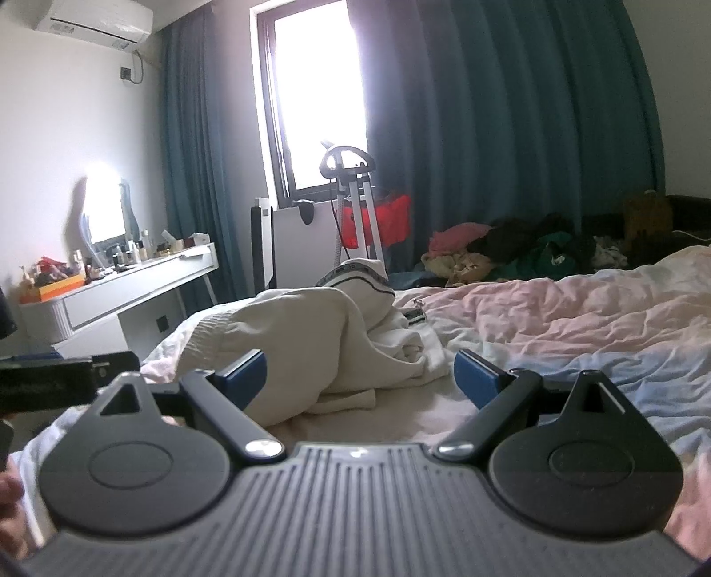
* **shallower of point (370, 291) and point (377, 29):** point (370, 291)
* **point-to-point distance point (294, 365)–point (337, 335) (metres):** 0.06
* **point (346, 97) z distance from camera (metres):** 1.69
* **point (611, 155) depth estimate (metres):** 1.22
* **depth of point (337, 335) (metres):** 0.38
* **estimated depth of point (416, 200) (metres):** 1.58
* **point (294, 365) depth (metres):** 0.34
